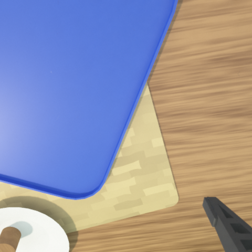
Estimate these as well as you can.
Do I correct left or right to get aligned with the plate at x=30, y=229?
Left.
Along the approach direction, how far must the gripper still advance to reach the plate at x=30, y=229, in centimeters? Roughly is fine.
18 cm.
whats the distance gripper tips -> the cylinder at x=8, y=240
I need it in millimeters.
290 mm.
